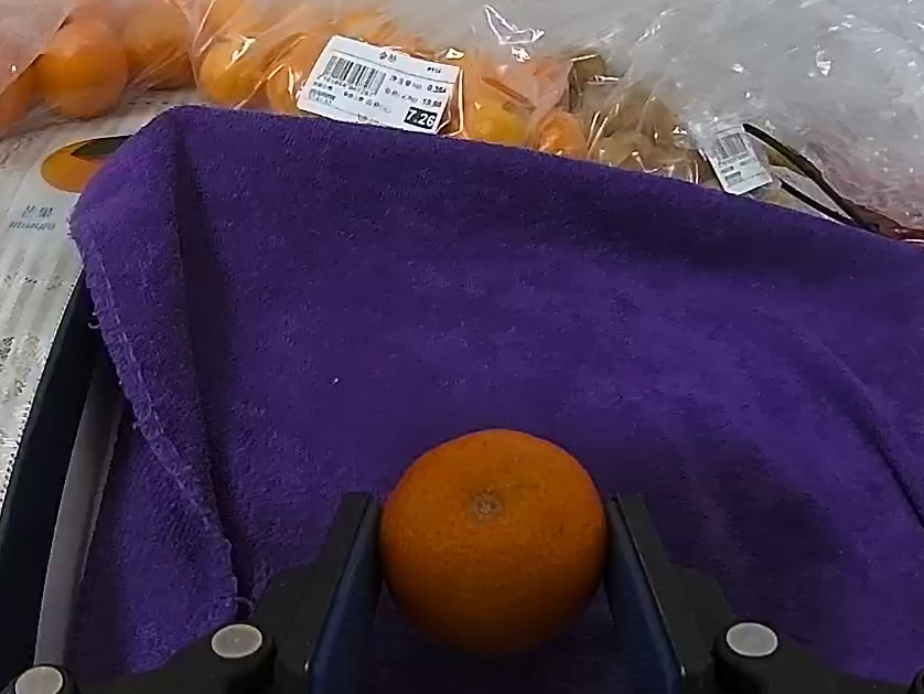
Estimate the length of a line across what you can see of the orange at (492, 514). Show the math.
Physical size ≈ 3.9 cm
Endpoints: (492, 430), (492, 652)
Size in pixels = 652 - 430 = 222 px
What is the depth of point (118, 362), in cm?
12.2
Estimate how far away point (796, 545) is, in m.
0.17
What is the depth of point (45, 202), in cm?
18.7
